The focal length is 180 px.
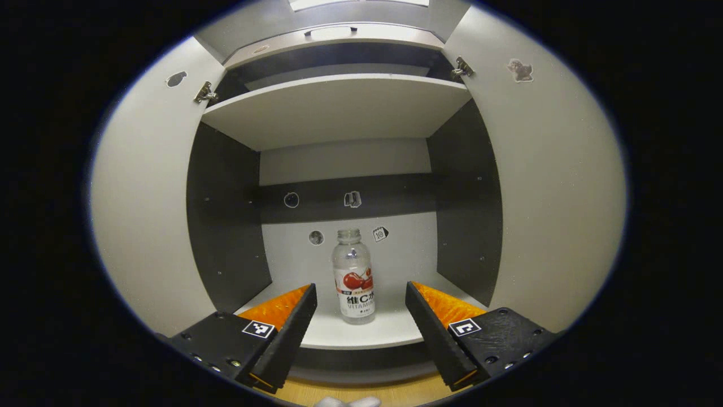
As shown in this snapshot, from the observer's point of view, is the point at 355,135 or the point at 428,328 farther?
the point at 355,135

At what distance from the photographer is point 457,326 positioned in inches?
2.45

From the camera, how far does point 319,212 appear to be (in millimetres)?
428

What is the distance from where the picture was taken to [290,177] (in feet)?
1.40

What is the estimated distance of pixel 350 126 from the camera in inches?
14.15

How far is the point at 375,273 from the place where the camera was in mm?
434

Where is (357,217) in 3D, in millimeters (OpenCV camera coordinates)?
(-7, 33, 433)

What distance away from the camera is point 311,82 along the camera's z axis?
0.19 m

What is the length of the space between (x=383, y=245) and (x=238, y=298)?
1.208 feet

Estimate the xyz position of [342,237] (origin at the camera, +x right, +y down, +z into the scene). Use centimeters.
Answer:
(-2.7, 5.3, 26.0)

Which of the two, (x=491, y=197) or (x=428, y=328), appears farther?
(x=491, y=197)

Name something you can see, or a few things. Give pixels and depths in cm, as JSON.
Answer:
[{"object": "bottle", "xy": [352, 277], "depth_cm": 24.3}, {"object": "cabinet", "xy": [339, 107], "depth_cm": 27.4}]

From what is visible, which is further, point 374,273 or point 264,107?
point 374,273

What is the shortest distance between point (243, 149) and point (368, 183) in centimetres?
32.6

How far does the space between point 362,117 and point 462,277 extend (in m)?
0.42

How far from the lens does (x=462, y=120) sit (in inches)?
10.36

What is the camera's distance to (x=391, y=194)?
0.44m

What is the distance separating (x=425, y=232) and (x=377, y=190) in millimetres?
174
